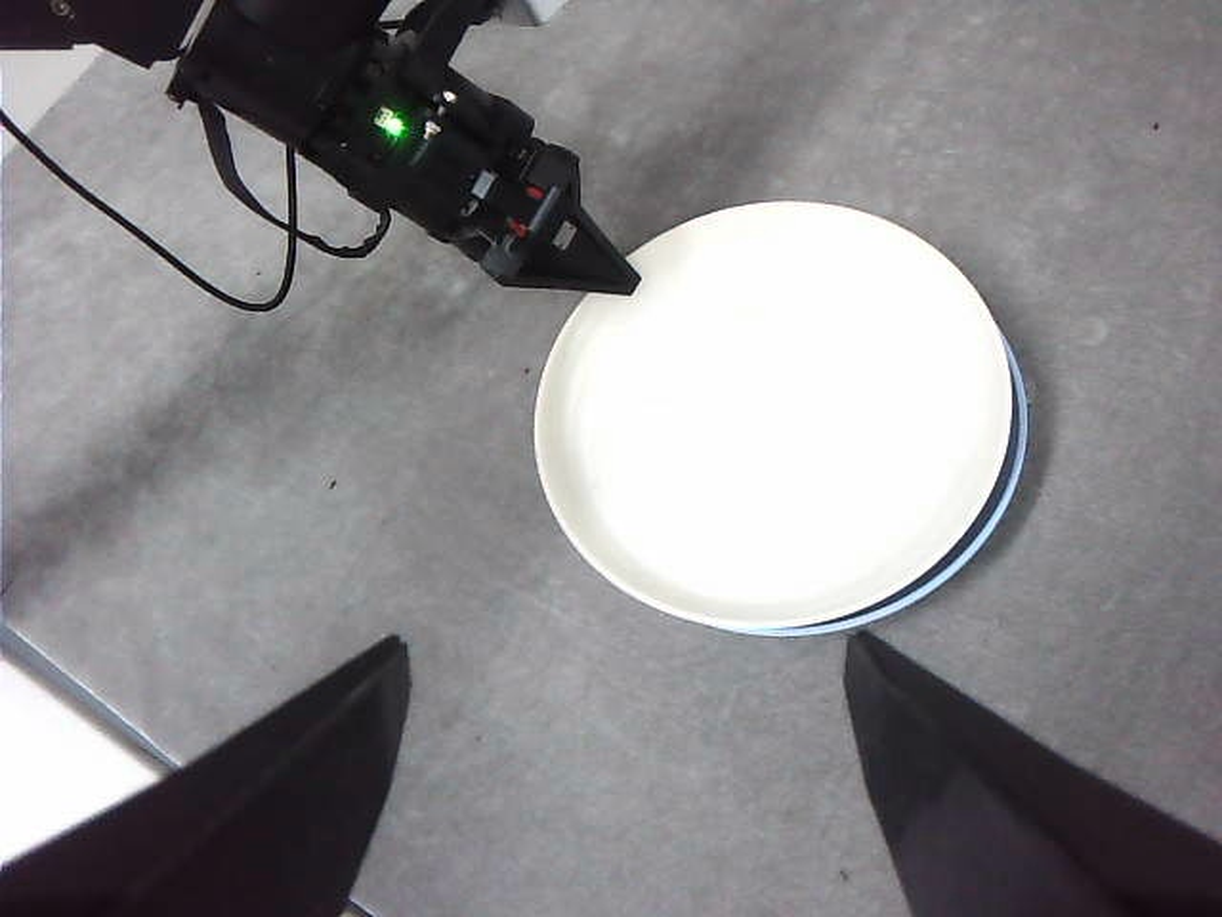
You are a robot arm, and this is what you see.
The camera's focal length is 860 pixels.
(1) Does a 10 centimeters opening suffice to grasp the white plate seen at (774,430) across its width? (Y/N)
Solution: N
(2) From where this photo was taken, how far away is the white plate seen at (774,430)?
Solution: The camera is separated from the white plate seen at (774,430) by 40.2 centimeters.
